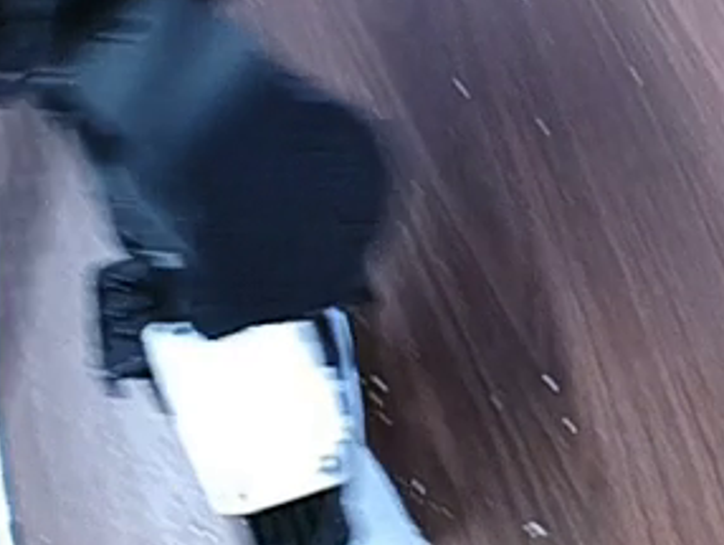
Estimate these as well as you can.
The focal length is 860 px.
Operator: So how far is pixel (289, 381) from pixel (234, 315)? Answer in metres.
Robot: about 0.068 metres
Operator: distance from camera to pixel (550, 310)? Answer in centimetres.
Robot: about 39.4 centimetres
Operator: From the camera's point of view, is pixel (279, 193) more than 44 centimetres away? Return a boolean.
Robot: false
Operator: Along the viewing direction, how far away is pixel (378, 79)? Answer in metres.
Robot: about 0.451 metres
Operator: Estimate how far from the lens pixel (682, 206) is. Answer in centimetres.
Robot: about 39.7 centimetres
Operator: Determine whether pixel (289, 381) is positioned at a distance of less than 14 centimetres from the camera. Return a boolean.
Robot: false
